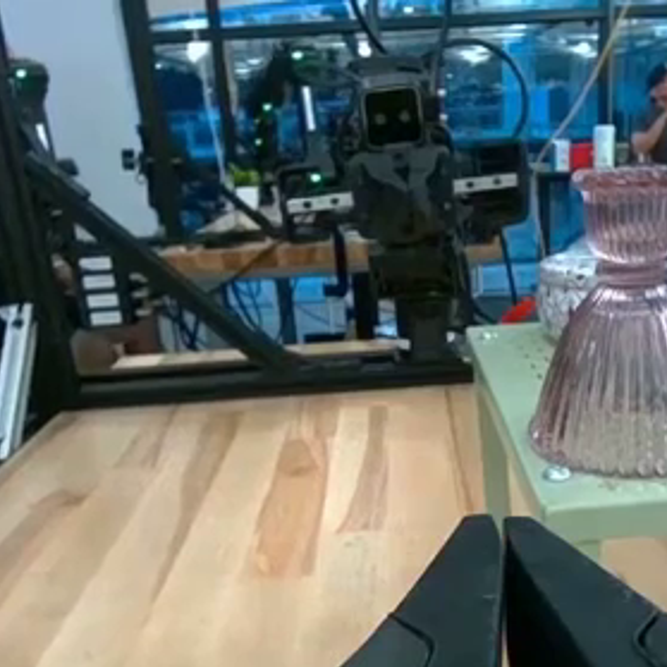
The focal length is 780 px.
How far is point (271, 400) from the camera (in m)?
0.75
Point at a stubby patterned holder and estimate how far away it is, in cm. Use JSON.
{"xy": [627, 421], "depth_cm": 24.2}
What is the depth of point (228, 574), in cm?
46.0
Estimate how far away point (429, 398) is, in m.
0.74
